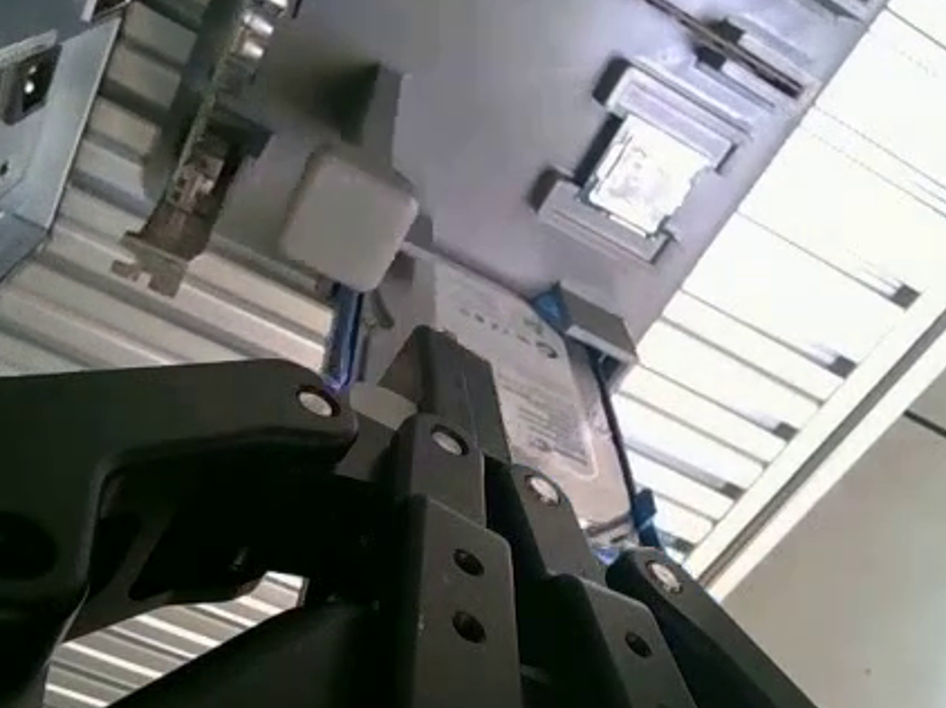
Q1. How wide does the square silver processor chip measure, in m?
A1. 0.036 meters

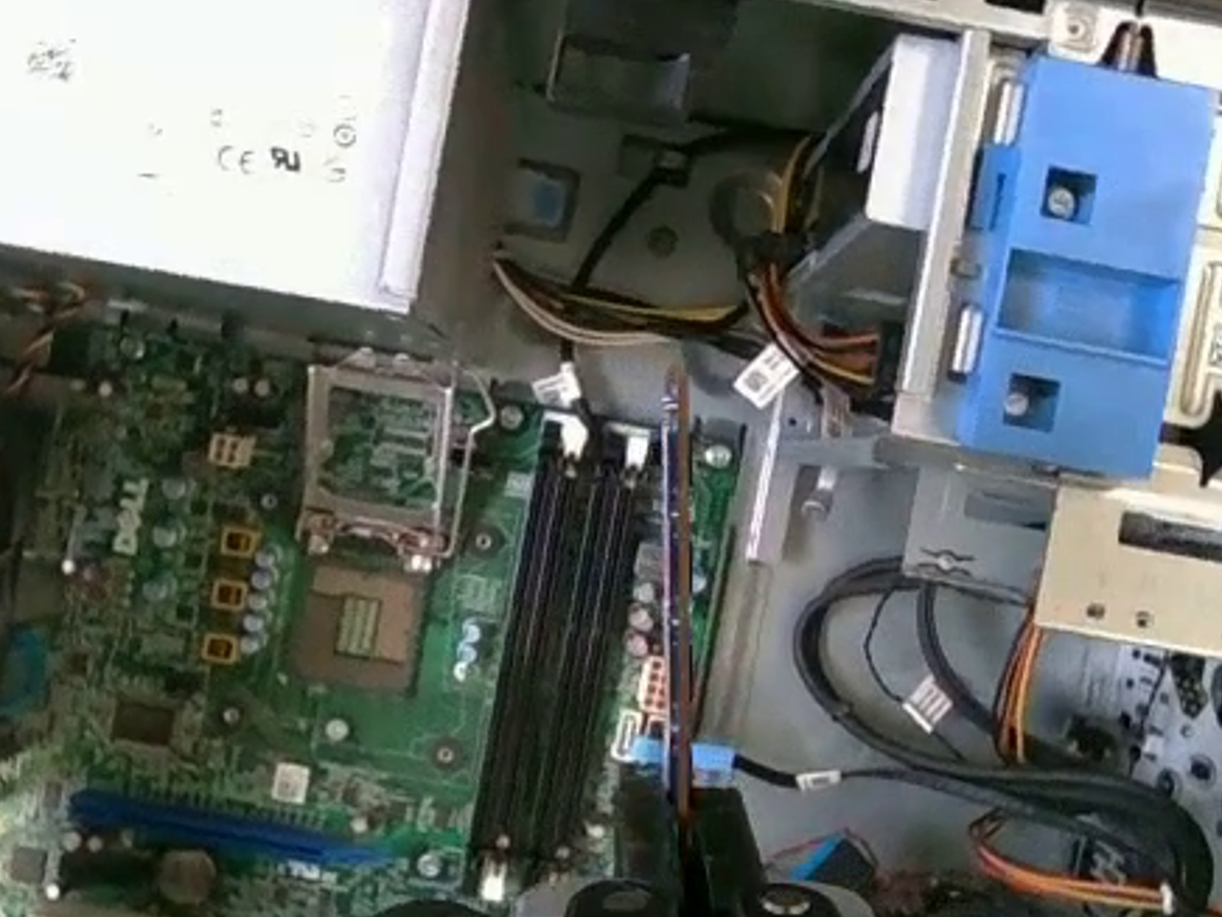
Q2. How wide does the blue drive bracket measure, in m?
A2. 0.043 meters

